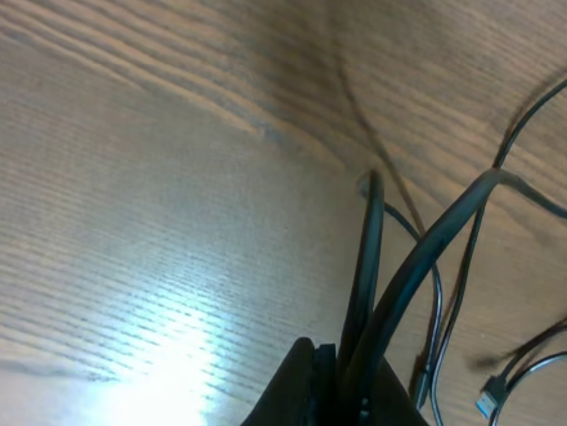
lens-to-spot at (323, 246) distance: 0.290 metres.
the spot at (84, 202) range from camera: 0.277 metres.
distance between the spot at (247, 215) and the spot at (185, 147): 0.059 metres.
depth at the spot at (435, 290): 0.299 metres.
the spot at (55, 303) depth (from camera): 0.281 metres.
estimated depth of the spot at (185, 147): 0.279 metres.
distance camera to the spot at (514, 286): 0.304 metres.
